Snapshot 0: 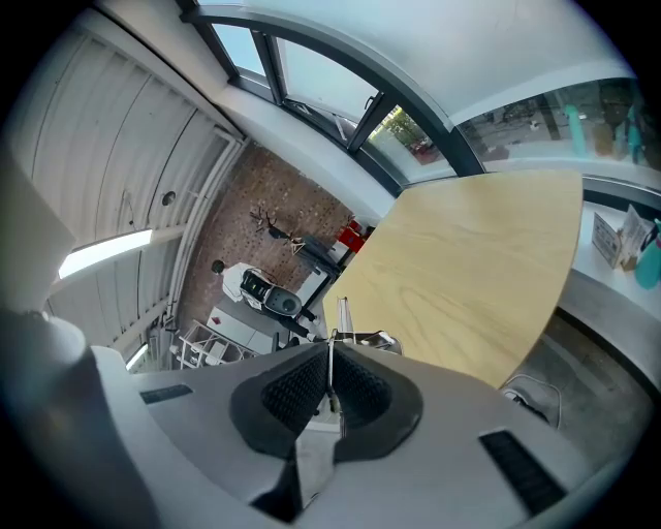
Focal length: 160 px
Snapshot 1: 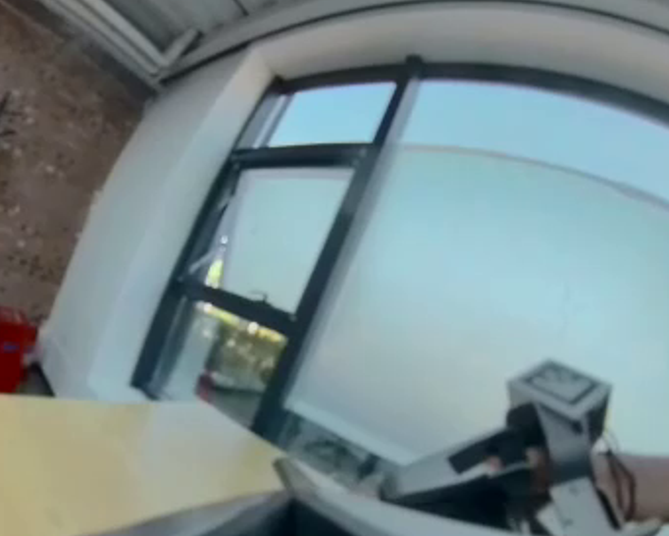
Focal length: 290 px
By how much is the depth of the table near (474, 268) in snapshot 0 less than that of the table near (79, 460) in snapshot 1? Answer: 5 cm
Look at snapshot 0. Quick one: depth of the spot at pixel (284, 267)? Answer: 278 cm
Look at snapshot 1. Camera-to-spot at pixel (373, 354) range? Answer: 107 cm
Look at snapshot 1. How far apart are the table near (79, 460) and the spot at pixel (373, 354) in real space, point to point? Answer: 96 cm
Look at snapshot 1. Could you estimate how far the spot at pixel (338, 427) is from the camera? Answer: 100 cm
